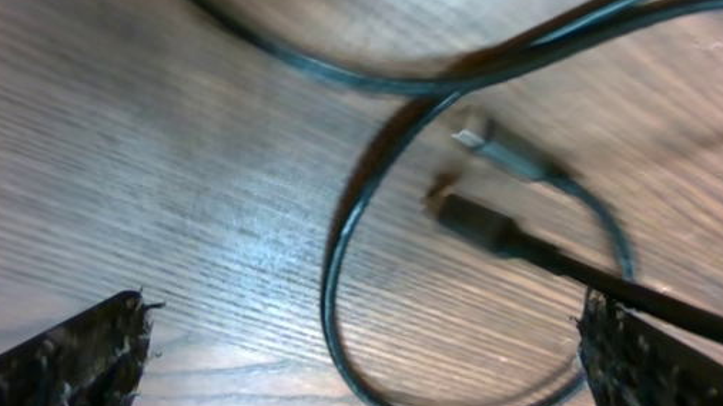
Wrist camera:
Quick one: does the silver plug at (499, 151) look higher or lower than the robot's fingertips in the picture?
higher
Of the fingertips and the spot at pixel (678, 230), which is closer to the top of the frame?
the spot at pixel (678, 230)
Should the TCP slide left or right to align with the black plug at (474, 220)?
right
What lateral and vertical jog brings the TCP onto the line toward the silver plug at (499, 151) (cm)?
3.7 to the right; 1.6 up
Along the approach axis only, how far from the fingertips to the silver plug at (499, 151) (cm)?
4.8
